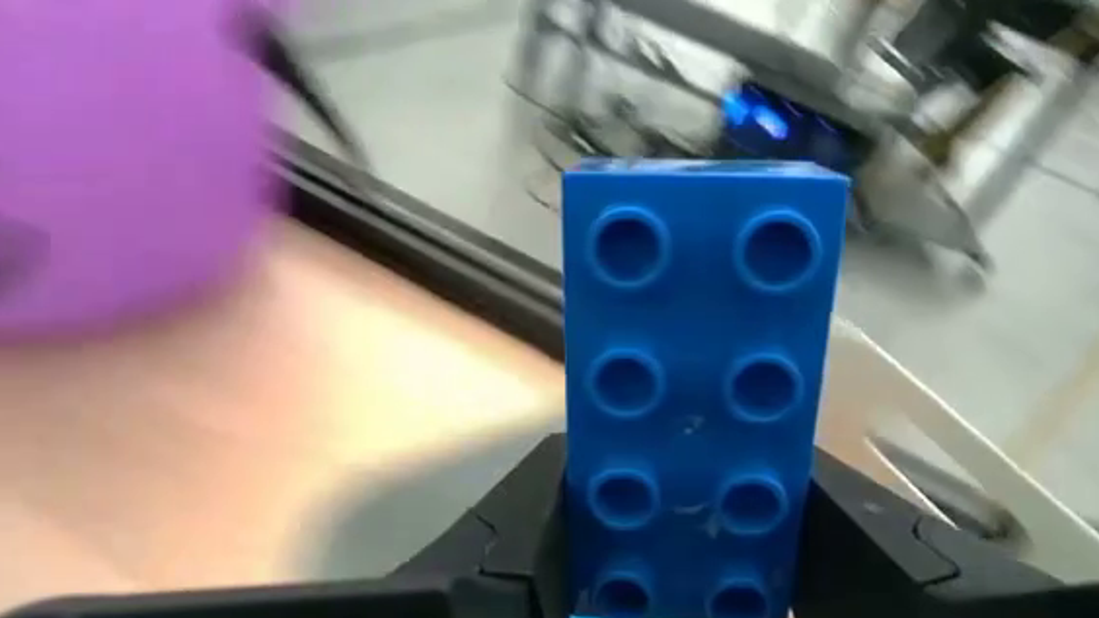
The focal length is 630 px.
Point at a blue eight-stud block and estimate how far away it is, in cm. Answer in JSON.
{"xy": [700, 390], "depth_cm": 8.3}
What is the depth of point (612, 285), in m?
0.077
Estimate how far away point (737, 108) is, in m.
1.995
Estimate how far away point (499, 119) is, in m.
2.244
